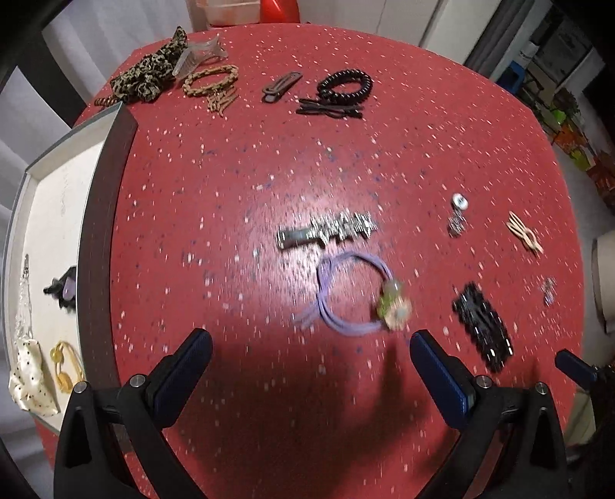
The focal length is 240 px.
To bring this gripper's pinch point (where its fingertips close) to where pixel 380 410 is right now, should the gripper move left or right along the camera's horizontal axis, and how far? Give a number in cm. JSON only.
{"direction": "right", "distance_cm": 4.6}

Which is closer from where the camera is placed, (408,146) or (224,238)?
(224,238)

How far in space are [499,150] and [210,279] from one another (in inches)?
12.41

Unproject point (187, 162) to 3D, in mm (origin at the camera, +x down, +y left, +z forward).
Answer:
(-75, 94, 153)

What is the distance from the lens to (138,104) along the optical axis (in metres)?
0.168

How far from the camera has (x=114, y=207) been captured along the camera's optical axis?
0.140 metres

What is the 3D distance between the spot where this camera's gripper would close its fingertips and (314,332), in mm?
9

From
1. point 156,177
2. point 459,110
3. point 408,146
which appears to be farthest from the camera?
point 459,110

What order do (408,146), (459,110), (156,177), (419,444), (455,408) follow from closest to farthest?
(455,408) → (419,444) → (156,177) → (408,146) → (459,110)

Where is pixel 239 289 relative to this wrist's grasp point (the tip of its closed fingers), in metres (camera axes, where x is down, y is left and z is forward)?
(-0.018, 0.042, 0.007)

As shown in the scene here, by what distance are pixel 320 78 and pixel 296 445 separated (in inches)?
12.02

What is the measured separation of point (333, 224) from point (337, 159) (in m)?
0.056

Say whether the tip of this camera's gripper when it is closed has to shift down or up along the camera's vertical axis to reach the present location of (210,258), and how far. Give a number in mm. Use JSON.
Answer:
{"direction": "up", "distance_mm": 36}

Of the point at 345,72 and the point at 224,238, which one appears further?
the point at 345,72

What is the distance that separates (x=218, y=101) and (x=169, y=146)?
0.060 metres

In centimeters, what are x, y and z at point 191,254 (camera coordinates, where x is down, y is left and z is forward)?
(-0.4, 7.6, 13.9)

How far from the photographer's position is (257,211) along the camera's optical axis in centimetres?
14.8

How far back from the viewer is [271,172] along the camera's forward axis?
6.10 inches

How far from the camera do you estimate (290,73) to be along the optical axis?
18.0 cm

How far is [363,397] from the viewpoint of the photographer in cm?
12.8

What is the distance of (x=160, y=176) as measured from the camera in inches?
5.90

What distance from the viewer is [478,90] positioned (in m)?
0.216

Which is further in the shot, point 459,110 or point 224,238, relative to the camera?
point 459,110

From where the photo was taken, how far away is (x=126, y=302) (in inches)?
5.06

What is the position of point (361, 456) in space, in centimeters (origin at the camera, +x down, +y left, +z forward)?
(13.3, -3.5, 11.7)

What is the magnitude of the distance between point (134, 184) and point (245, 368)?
0.544 feet

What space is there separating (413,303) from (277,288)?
0.286 feet
